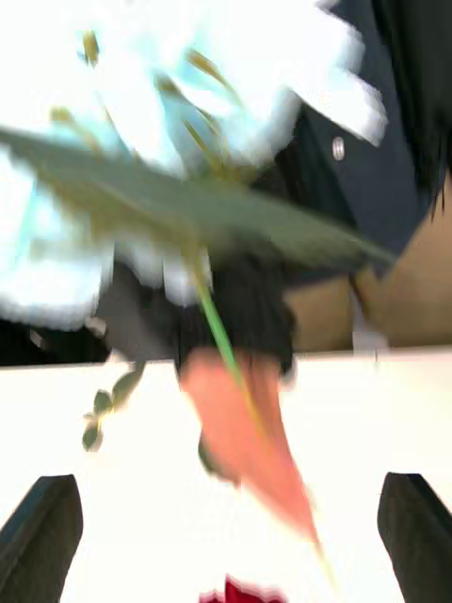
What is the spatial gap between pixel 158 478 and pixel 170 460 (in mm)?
26

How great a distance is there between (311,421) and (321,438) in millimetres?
24

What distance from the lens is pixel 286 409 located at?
1.527 ft

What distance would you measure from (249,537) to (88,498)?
0.799 feet

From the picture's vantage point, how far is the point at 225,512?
41.8cm

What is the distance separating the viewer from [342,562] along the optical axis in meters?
0.342

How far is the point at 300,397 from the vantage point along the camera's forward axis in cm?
46.7

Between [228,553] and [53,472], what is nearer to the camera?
[228,553]

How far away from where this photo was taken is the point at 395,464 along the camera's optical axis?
373mm

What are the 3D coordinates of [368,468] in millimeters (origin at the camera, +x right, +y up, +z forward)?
(153, -173, 382)

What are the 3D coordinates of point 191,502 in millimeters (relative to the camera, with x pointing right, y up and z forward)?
(-36, -240, 442)

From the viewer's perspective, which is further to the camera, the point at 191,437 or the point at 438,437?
the point at 191,437

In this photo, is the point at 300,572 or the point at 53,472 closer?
the point at 300,572

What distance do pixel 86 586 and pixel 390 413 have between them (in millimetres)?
408

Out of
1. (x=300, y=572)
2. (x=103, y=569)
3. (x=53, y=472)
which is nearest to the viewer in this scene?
(x=300, y=572)

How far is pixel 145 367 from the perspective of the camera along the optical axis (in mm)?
626

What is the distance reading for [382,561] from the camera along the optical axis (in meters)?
0.330

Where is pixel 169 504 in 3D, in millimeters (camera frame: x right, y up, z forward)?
(-63, -249, 453)

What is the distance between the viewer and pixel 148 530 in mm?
443

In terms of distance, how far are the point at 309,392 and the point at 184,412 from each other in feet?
0.599

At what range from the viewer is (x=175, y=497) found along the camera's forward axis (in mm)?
455

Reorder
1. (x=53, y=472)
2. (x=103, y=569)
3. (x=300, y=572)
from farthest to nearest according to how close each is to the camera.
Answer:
1. (x=53, y=472)
2. (x=103, y=569)
3. (x=300, y=572)
